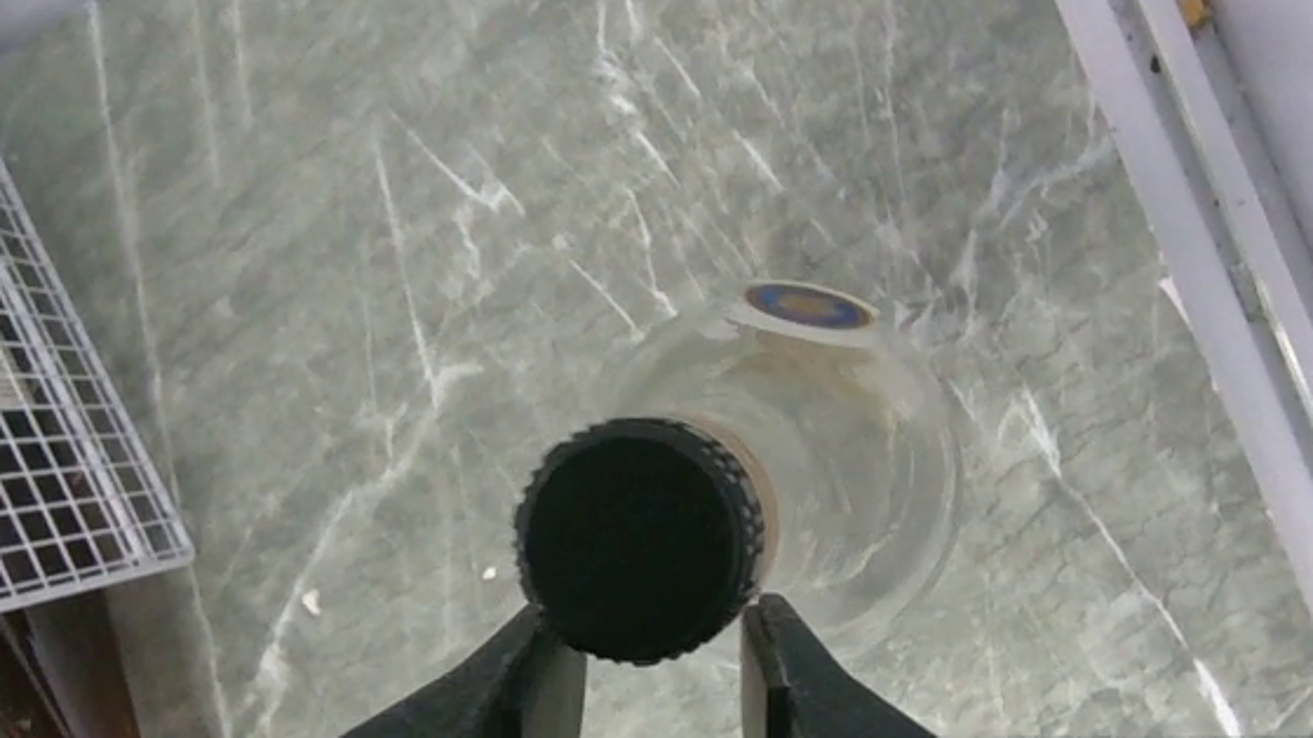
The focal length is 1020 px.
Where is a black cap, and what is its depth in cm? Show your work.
Location: (640, 527)
Endpoints: (517, 541), (762, 541)
Span in the image = 762 - 517 = 245 px
Physical span: about 2.9 cm
Distance = focal length * physical span / span in the image = 1020 * 2.9 / 245 = 12.1 cm
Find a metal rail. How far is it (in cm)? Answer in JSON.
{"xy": [1250, 327], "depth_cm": 34.3}
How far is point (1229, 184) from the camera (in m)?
0.339
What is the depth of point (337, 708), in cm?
40.6
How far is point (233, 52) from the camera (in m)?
0.390
